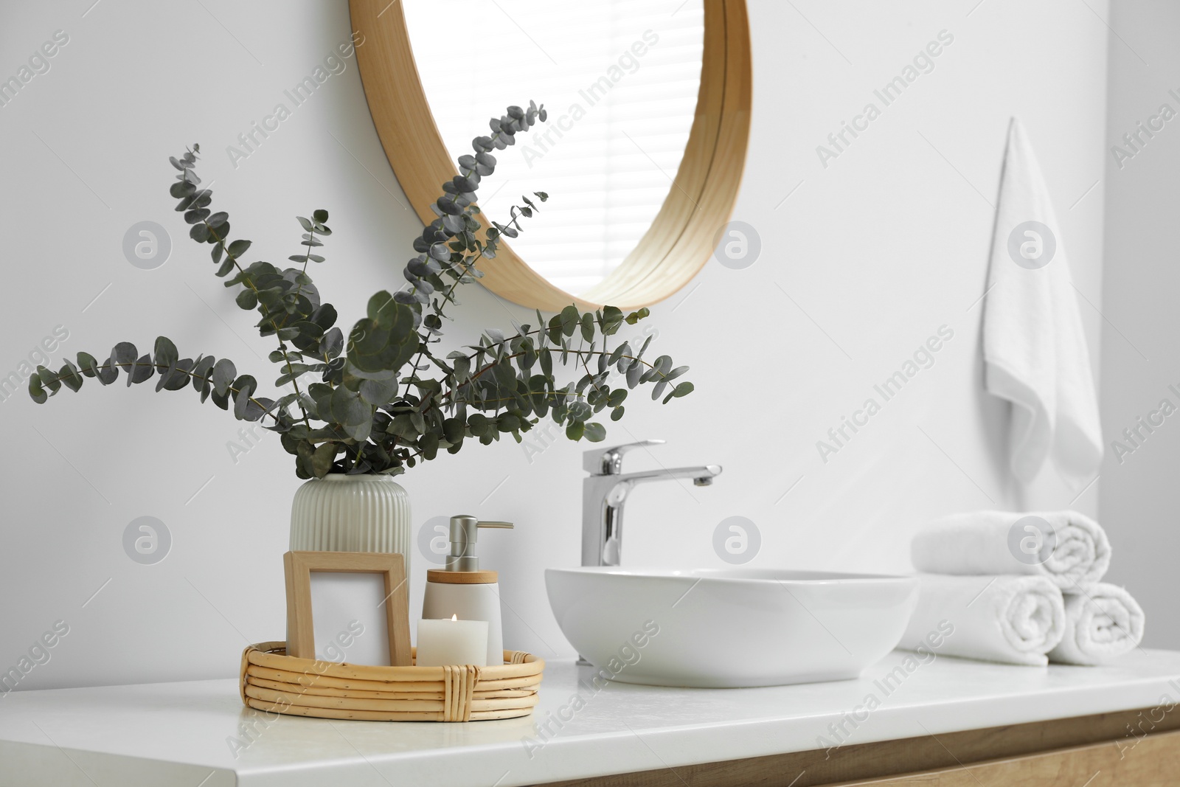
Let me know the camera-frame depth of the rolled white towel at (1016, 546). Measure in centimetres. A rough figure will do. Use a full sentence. In this image, the depth of the rolled white towel at (1016, 546) is roughly 235 centimeters.
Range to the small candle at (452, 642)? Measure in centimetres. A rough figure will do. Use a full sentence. The range from the camera to the small candle at (452, 642) is 166 centimeters.
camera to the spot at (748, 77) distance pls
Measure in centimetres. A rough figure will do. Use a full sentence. Along the camera's viewing axis, the spot at (748, 77) is 245 centimeters out.
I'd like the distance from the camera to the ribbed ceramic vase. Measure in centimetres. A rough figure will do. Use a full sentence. The ribbed ceramic vase appears at a camera distance of 168 centimeters.
